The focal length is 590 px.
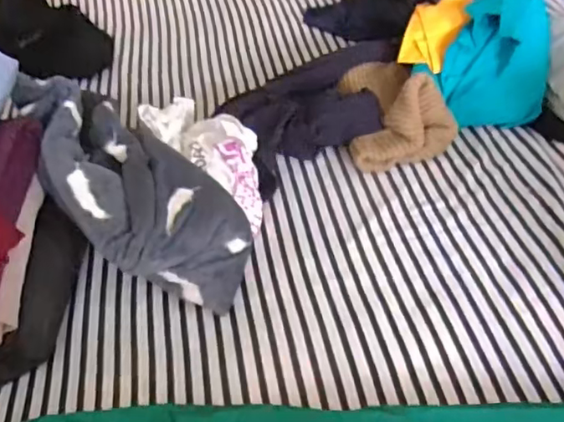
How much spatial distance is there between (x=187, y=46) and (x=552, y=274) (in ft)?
2.744

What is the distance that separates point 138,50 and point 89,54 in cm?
10.0

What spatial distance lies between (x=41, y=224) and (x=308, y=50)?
2.035 feet

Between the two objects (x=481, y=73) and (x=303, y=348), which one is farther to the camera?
(x=481, y=73)

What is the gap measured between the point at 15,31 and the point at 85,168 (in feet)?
1.692

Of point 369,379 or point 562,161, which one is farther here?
point 562,161

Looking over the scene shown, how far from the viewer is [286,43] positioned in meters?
1.171

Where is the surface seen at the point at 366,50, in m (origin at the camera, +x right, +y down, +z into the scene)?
(0.153, -0.292, 1.076)

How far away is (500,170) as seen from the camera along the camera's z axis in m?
0.842

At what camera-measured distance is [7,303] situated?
64.2 cm

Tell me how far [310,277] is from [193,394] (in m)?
0.199

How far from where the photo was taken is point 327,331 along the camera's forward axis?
26.43 inches

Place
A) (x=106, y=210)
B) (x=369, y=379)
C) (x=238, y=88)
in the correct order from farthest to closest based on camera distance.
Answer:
1. (x=238, y=88)
2. (x=106, y=210)
3. (x=369, y=379)

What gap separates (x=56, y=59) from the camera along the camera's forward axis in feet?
3.658

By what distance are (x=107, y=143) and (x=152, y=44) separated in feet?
1.762

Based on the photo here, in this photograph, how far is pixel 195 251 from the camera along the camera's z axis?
0.694 metres

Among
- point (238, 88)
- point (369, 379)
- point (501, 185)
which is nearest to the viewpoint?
point (369, 379)

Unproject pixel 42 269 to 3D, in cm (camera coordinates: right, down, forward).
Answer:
(-29.2, 7.1, 72.9)

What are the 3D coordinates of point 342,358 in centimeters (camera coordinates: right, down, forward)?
(6.6, 15.9, 64.2)

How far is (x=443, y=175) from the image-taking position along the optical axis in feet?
2.778

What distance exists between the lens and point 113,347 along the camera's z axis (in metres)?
0.693

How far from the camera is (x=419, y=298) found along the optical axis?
69.3cm

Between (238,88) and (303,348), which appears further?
(238,88)
